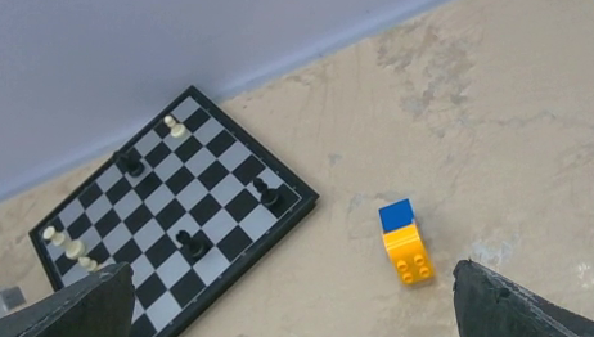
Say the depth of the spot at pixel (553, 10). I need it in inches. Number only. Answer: 26
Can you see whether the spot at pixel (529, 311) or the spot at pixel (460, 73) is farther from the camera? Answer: spot at pixel (460, 73)
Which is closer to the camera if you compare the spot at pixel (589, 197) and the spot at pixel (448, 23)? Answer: spot at pixel (589, 197)
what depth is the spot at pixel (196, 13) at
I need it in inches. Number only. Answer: 29
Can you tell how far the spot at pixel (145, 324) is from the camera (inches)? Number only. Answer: 24
